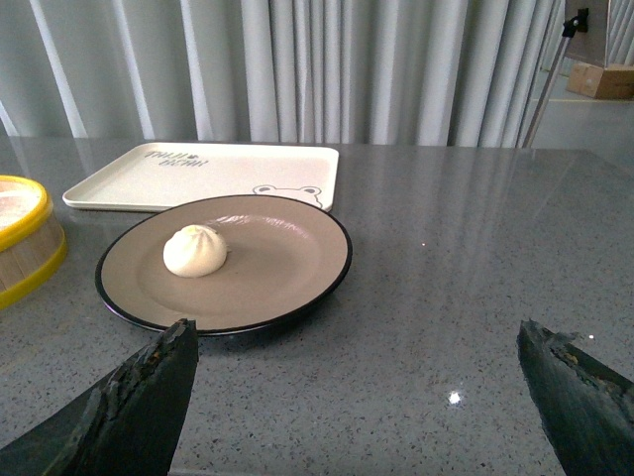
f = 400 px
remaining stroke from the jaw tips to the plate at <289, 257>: 256 millimetres
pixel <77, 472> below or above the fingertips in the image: Below
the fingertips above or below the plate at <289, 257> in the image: Below
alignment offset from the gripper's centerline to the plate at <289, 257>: Left 36 millimetres; down 139 millimetres
